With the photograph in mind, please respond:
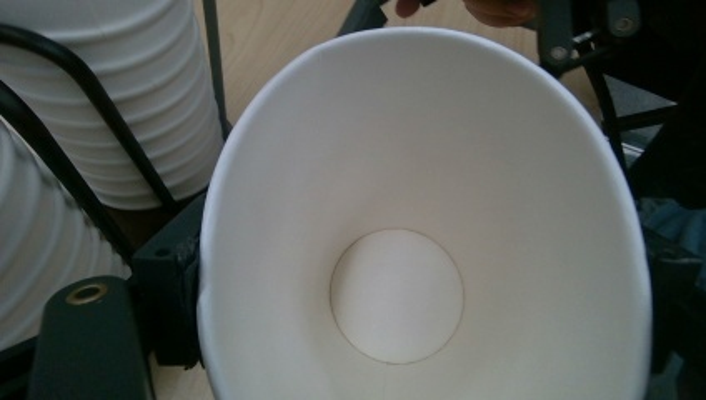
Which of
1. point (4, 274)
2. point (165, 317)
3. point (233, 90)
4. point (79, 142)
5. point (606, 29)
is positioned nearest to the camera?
point (165, 317)

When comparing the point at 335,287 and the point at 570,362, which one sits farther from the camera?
the point at 335,287

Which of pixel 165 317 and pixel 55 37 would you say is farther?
pixel 55 37

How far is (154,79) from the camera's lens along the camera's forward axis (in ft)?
0.50

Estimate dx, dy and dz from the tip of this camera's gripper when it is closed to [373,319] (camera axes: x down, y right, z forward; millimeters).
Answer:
(37, -2, 22)

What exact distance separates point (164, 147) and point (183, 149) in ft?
0.04

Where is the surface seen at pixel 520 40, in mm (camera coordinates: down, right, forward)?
(-172, 181, 388)

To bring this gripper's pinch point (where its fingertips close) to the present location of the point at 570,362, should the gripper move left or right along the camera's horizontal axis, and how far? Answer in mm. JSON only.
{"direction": "right", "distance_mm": 33}

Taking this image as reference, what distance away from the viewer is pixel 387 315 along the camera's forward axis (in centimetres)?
13.5

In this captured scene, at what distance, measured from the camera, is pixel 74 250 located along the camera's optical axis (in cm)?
13.6

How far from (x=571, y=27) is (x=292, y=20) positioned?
27.6 cm

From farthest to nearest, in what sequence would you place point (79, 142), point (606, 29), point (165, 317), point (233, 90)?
point (233, 90) → point (79, 142) → point (606, 29) → point (165, 317)

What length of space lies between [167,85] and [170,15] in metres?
0.03

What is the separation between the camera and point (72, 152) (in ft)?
0.56

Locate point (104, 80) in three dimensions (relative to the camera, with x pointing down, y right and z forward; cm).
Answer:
(-4.6, -9.5, 13.7)

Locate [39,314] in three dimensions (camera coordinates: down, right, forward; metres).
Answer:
(0.040, -0.110, 0.125)

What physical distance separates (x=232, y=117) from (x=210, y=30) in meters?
0.09

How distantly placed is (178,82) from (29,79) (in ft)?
0.17

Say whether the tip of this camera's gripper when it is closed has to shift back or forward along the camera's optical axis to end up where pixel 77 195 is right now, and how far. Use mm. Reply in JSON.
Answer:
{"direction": "forward", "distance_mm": 24}

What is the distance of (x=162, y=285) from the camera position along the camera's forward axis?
0.210 ft

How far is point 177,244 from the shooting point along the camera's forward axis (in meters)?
0.07

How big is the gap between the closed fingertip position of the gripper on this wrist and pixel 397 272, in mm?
33

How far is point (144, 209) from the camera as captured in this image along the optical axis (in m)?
0.21

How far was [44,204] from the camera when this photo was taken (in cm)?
12.1

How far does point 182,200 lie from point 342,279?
0.410 feet

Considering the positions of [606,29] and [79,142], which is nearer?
[606,29]

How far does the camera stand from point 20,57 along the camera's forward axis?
0.12 metres
